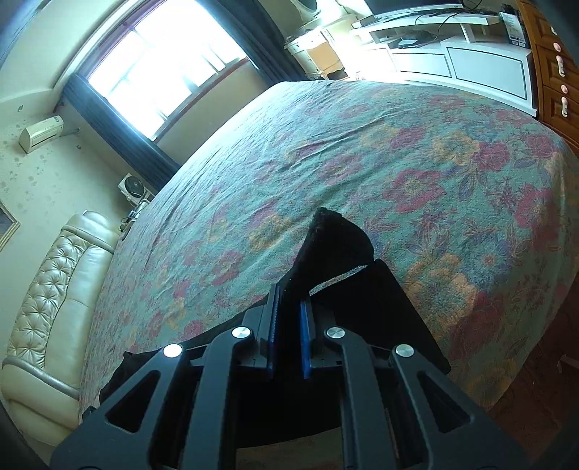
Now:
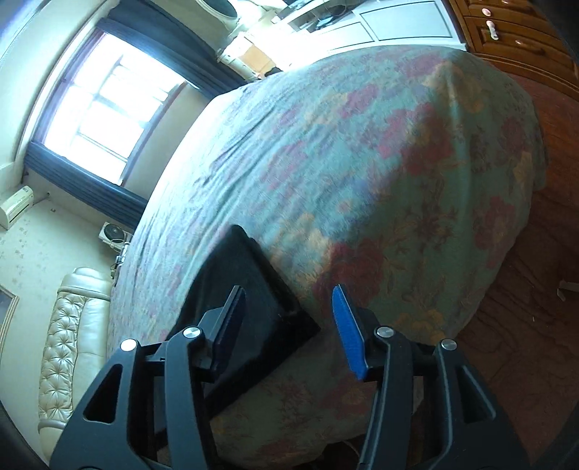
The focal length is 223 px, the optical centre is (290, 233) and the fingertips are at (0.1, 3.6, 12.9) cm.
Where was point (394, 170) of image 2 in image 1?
[526, 241]
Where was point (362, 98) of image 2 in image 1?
[495, 156]
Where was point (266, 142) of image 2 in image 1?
[383, 155]
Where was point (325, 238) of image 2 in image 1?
[470, 285]
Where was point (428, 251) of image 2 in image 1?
[525, 312]
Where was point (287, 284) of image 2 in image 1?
[424, 321]
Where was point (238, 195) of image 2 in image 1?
[346, 201]
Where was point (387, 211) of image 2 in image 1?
[516, 274]
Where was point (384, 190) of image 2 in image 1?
[519, 256]
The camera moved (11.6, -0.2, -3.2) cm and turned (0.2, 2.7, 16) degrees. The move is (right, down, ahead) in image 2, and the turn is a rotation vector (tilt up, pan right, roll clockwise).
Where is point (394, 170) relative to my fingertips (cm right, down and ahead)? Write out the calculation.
In image 1: (526, 241)
Lens distortion: too large to triangulate
Depth by eye ≈ 15.2 cm
Right of the camera ≈ 7.9 cm
Down from the camera ≈ -4.8 cm
From the fingertips = (right, down, depth) - fingertips = (7.9, -4.8, 15.2) - (0.1, 3.6, 12.9) = (7.8, -8.4, 2.3) cm
Between the fingers? no
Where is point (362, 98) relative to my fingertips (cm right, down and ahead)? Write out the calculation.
In image 1: (495, 156)
Lens distortion: too large to triangulate
Depth by eye ≈ 19.6 cm
Right of the camera ≈ 7.7 cm
Down from the camera ≈ -14.2 cm
From the fingertips = (right, down, depth) - fingertips = (7.7, -14.2, 19.6) - (0.1, 3.6, 12.9) = (7.6, -17.8, 6.7) cm
Between the fingers? no
